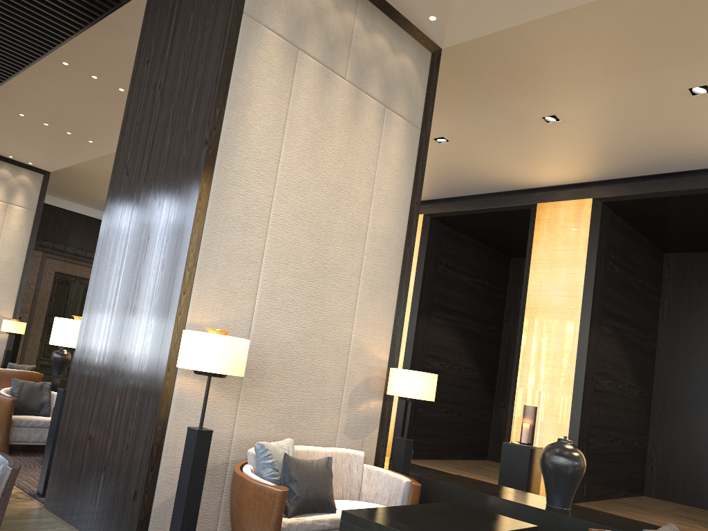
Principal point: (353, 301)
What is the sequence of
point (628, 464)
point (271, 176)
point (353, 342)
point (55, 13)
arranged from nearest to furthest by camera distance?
point (271, 176) → point (353, 342) → point (55, 13) → point (628, 464)

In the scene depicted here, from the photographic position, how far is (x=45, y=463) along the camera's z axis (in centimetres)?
453

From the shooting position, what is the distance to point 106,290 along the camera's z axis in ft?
13.9

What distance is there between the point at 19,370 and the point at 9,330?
86.6 inches

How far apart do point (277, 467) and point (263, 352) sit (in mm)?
789

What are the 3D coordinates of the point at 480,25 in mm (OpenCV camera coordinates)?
(1035, -2262, 5019)

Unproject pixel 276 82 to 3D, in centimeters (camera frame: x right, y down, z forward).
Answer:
(-52, -147, 411)

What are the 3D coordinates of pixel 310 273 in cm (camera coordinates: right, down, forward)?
(-31, -20, 438)

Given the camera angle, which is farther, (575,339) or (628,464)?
(628,464)

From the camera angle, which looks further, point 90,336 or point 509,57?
point 509,57

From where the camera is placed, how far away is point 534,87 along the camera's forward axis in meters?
6.27

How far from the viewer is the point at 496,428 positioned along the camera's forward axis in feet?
39.8

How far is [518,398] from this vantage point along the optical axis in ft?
26.9

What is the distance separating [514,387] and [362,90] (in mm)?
5517

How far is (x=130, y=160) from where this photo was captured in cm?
439

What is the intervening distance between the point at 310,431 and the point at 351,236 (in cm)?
148

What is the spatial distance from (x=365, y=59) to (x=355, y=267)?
5.29 feet

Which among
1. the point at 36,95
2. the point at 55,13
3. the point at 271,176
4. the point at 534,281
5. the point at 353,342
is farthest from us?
the point at 534,281

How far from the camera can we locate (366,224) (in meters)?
4.80

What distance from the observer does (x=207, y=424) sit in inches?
149

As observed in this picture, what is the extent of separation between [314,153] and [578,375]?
5526mm

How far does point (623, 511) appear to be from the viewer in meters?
8.02

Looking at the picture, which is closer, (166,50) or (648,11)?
(166,50)
